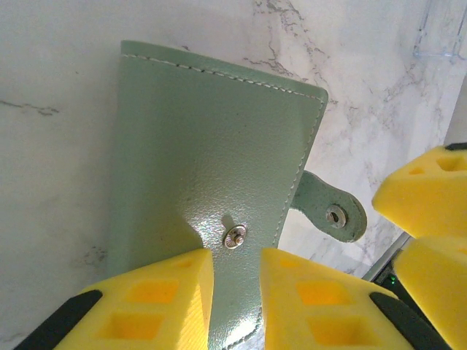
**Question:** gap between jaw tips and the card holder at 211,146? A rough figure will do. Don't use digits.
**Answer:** four centimetres

